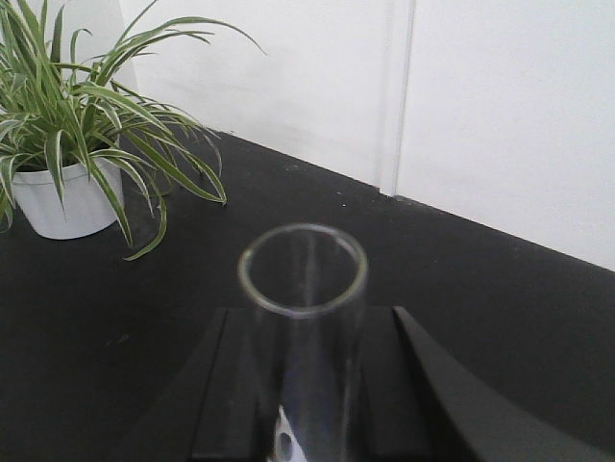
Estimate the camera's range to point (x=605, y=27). Estimated at 21.5 in.
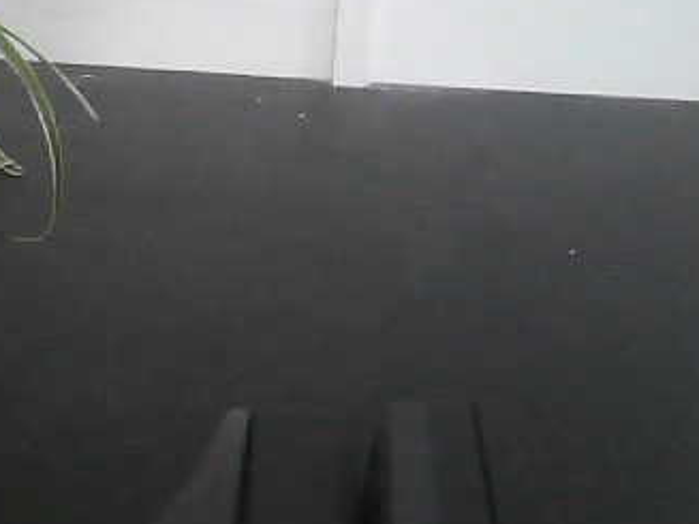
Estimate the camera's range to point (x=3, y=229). Estimated at 21.2 in.
